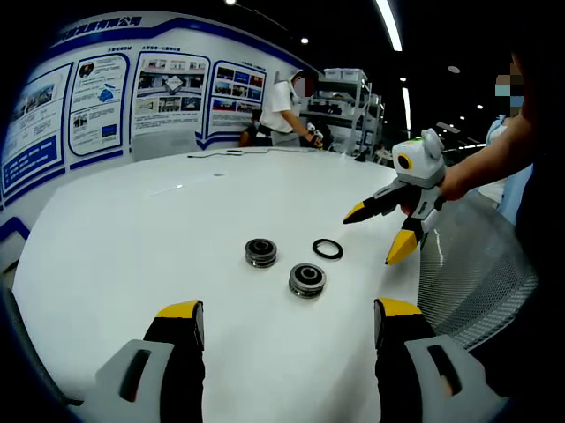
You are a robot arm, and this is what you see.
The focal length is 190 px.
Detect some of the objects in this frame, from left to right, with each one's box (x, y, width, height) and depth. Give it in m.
- gray mesh chair: [132, 130, 69, 32]; 0.819 m
- metal bearing: [245, 239, 31, 29]; 0.229 m
- metal bearing: [289, 263, 37, 35]; 0.193 m
- white shelving rack: [300, 78, 81, 77]; 2.673 m

